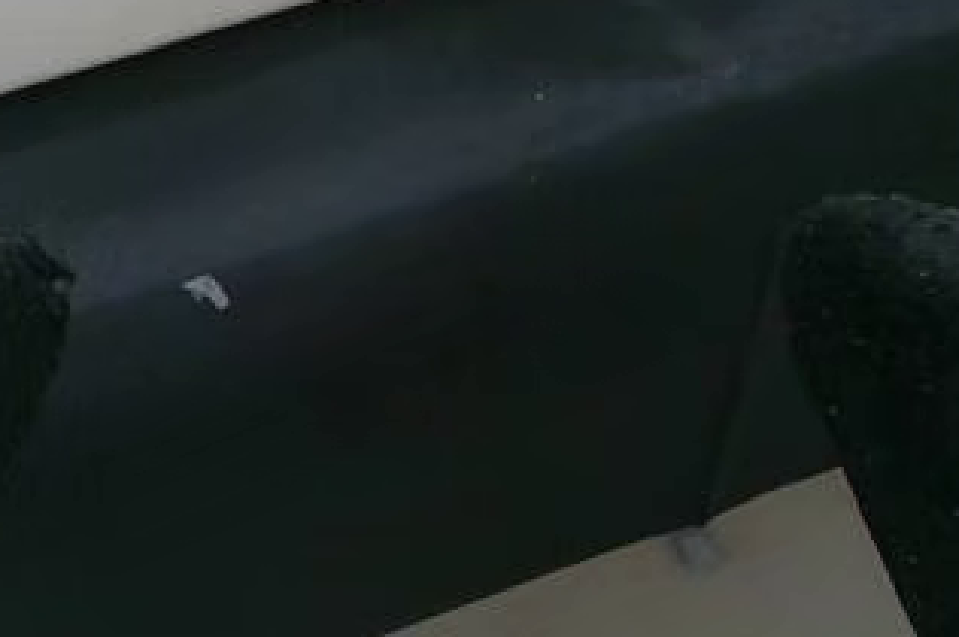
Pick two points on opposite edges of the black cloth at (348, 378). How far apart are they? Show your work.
Real span ≈ 10.7 cm
Endpoints: (237, 31), (424, 614)
Apparent span = sqrt((424 - 237)^2 + (614 - 31)^2) = 612 px
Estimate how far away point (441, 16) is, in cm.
19.8
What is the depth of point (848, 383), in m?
0.092
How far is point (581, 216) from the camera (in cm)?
17.9
